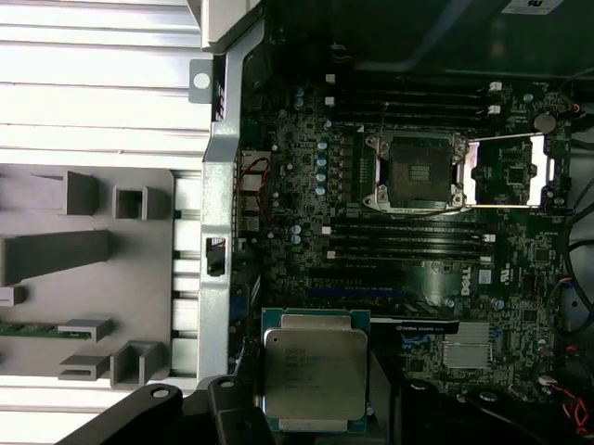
**Question:** how far away is pixel (423,184) from pixel (195,386)
A) 99 millimeters
B) 295 millimeters
C) 58 millimeters
D) 171 millimeters
**Answer:** B

**Question:** how far away is pixel (571,146) from pixel (190,345)
A) 963 millimeters
B) 637 millimeters
C) 422 millimeters
**Answer:** C

**Question:** how far away is pixel (93,226) from pixel (181,277)
A) 98 millimeters
B) 60 millimeters
**Answer:** A

**Question:** Depth of pixel (195,386) from the viewer?
A) 175 millimeters
B) 364 millimeters
C) 758 millimeters
**Answer:** B

**Question:** Is pixel (93,226) in excess of 600 millimeters from the lens?
A) Yes
B) No
**Answer:** B

